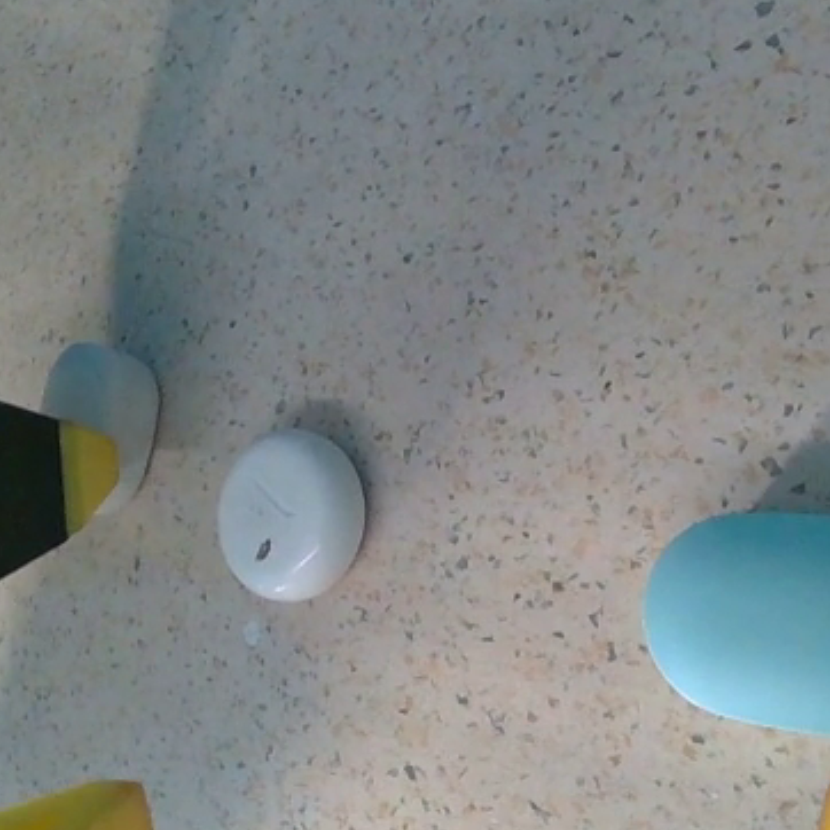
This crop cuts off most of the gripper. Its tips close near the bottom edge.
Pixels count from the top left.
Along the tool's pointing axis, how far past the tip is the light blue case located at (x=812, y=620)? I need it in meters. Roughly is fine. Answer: It's 0.07 meters.
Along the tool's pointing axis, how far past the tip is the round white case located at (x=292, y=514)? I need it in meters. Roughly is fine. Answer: It's 0.15 meters.
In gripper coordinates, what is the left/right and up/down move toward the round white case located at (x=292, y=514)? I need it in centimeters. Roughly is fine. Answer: The alignment correction needed for the round white case located at (x=292, y=514) in the gripper's frame is 5 centimeters to the left and 4 centimeters down.
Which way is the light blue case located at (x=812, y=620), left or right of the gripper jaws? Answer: I'd say right.
